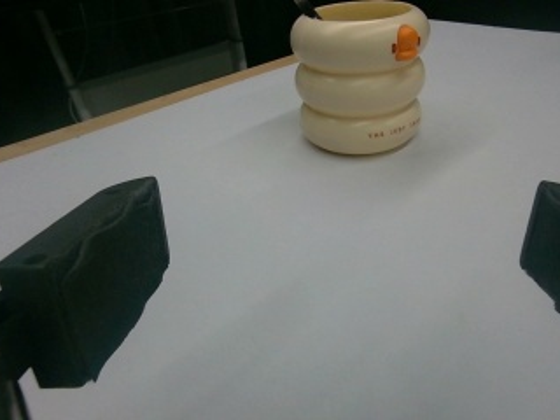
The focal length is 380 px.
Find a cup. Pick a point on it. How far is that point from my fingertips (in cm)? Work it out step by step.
Where the fingertips would meet: at (351, 231), depth ~ 11.2 cm
Cup: at (361, 79), depth ~ 26.7 cm
Ahead = object depth - fingertip depth = 26.7 - 11.2 = 15.5 cm
Right of the fingertips ~ 2.2 cm
Down from the fingertips ~ -9.8 cm
Distance = sqrt(ahead**2 + right**2 + down**2) = sqrt(15.5**2 + 2.2**2 + (-9.8)**2) = 18.5 cm
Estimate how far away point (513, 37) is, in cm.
57.1
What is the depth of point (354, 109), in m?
0.277
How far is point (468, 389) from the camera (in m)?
0.149
